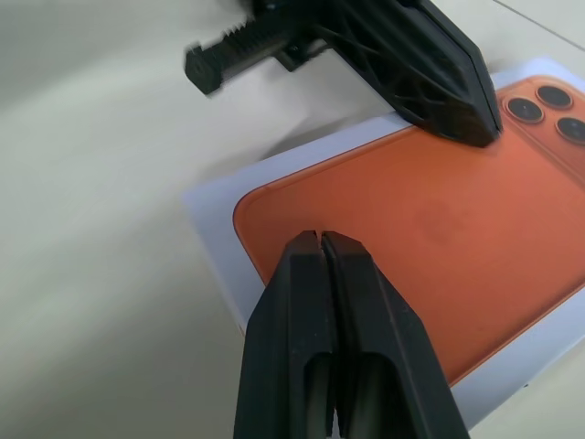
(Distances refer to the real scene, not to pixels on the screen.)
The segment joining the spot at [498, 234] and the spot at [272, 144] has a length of 8.9 centimeters.
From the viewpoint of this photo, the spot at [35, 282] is 11.8 centimeters away.
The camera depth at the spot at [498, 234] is 11.0 centimeters.
